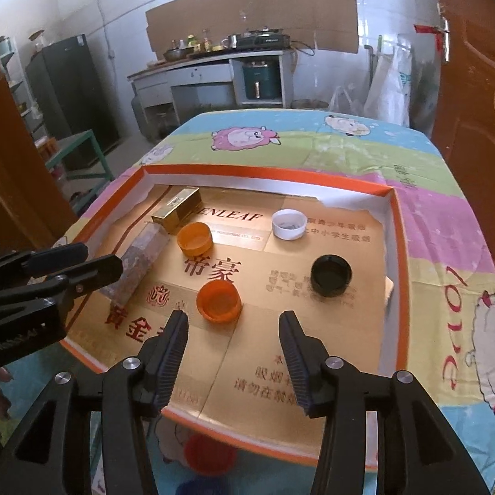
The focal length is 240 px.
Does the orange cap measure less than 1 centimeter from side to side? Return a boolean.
false
